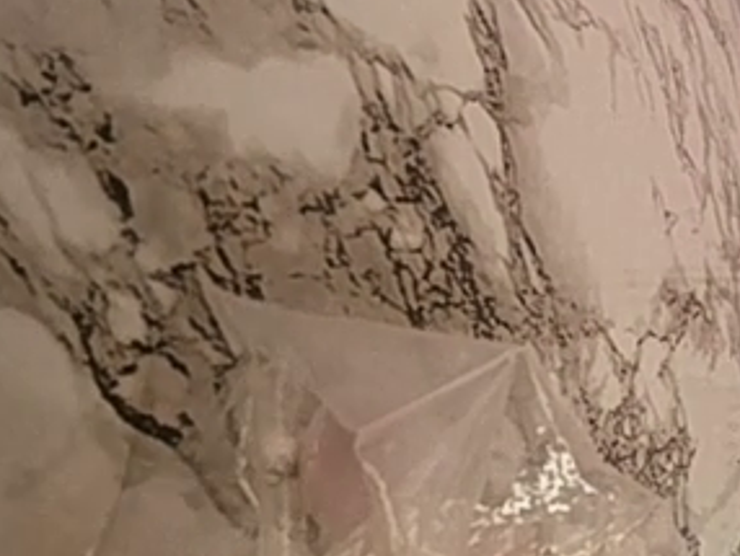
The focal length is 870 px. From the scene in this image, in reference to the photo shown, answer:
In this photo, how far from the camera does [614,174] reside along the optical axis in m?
0.235

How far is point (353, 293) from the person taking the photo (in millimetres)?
126

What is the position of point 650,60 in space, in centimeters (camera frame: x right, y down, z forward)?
(9.5, -7.1, 27.7)

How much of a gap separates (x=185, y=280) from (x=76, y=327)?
0.054ft

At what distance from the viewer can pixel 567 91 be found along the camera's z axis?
206 mm

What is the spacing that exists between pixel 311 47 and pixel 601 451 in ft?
0.467

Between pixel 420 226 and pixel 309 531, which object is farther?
pixel 420 226

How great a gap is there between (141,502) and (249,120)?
4.8 centimetres

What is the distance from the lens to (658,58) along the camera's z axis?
0.288 metres

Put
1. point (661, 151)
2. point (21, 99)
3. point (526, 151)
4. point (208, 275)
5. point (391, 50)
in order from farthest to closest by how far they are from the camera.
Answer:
point (661, 151), point (526, 151), point (391, 50), point (208, 275), point (21, 99)

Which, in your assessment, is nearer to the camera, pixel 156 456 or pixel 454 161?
pixel 156 456

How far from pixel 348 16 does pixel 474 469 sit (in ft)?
0.272

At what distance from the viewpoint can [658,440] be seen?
0.270 metres

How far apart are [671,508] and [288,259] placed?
0.740 feet

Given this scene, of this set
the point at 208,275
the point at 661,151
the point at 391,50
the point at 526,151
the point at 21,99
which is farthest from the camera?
the point at 661,151

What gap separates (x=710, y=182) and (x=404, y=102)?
0.851 feet

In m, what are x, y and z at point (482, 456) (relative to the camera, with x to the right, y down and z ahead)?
(0.021, 0.033, 0.159)

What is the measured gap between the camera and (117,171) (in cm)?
8.9

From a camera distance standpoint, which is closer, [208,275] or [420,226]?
[208,275]

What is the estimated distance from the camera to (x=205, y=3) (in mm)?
101

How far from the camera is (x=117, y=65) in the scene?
8.9 centimetres

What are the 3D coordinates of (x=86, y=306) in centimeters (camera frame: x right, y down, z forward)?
(-2.9, 0.3, 8.5)

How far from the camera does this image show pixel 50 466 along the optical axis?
8.1 centimetres
